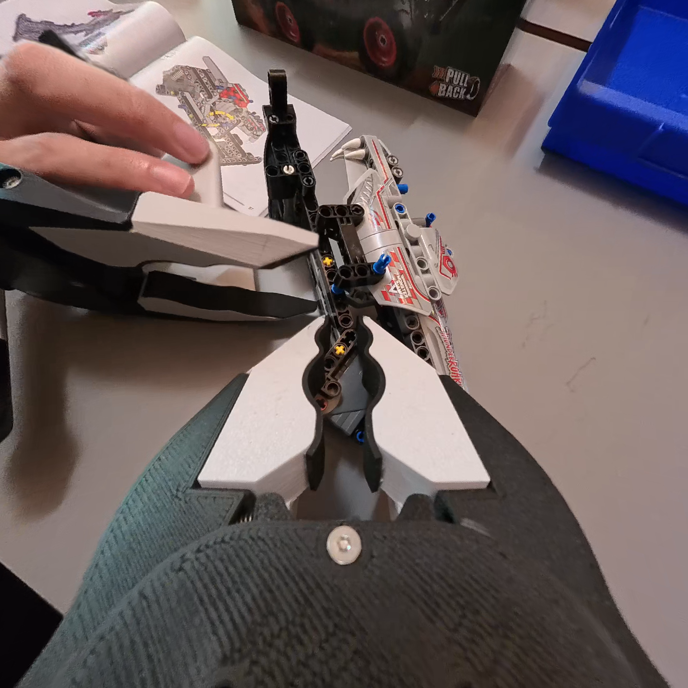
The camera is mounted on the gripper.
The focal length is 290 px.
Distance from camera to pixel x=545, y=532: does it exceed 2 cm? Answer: Yes
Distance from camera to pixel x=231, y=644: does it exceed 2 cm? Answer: Yes
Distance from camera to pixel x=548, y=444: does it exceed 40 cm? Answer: No
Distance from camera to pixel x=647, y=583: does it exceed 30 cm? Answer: No
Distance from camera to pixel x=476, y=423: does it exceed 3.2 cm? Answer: Yes
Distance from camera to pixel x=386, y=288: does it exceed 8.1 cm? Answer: Yes
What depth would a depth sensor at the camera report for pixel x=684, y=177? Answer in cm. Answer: 20.3 cm
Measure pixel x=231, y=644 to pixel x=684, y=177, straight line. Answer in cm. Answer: 34.1 cm
